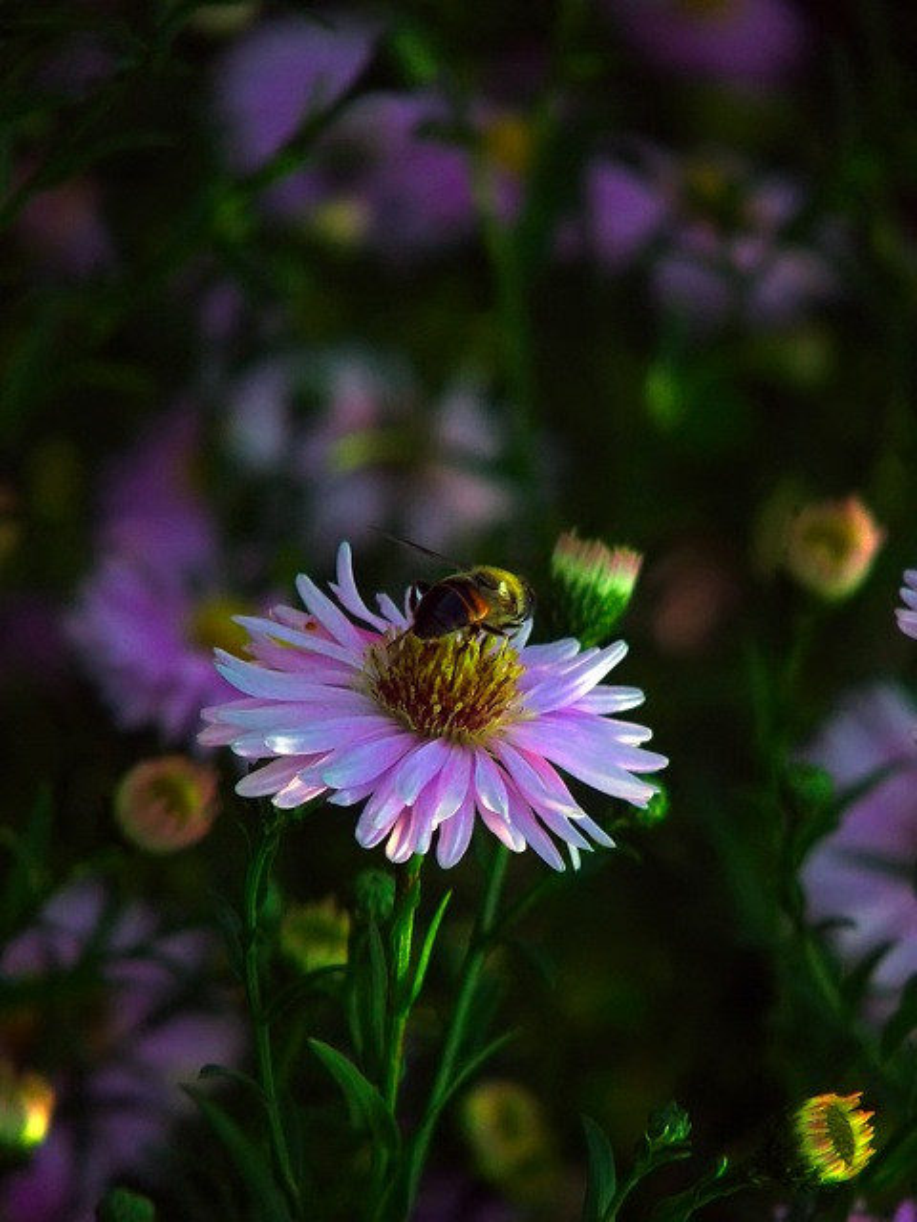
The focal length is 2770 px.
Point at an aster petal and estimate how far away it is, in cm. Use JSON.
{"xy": [291, 709], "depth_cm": 21.9}
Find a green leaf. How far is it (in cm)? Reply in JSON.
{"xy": [367, 999], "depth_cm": 22.7}
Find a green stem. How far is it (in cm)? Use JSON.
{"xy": [256, 1005], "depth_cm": 21.5}
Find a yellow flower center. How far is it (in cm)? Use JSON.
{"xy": [447, 684], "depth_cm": 23.3}
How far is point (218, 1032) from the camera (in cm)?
34.3
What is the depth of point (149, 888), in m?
0.343
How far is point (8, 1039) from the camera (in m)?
0.318
